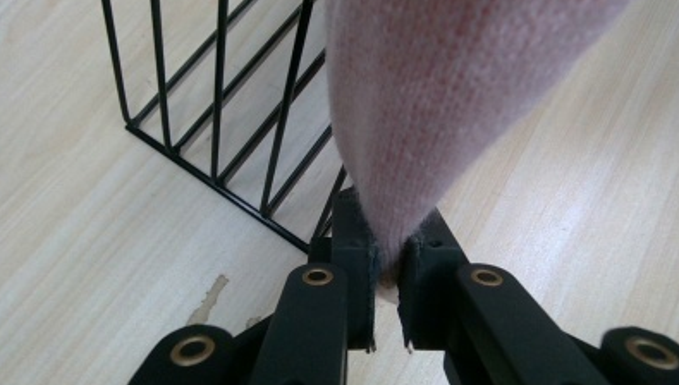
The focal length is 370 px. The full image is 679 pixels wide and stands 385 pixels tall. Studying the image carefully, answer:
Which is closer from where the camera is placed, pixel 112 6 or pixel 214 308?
pixel 214 308

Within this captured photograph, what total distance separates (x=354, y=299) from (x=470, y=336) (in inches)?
1.02

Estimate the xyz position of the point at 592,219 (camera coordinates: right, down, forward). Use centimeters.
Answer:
(14.2, 1.5, 20.6)

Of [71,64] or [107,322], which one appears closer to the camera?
[107,322]

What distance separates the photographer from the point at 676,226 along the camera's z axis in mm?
205

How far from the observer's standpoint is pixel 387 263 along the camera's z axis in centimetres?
9.0

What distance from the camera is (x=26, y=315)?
0.188 meters

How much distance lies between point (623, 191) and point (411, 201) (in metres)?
0.200

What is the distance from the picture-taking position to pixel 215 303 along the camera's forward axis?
190mm

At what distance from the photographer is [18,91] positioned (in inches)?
8.89

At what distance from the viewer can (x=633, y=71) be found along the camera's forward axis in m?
0.233

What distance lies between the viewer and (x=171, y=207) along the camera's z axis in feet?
0.670

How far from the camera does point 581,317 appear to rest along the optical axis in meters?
0.191

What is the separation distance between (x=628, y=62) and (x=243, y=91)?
0.244m

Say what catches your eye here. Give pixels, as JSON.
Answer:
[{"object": "pink cloth", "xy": [437, 98]}]

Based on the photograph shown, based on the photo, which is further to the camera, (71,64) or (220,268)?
(71,64)

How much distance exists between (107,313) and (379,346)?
138 mm

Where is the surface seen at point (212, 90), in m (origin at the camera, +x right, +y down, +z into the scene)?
(-0.076, -0.061, 0.225)
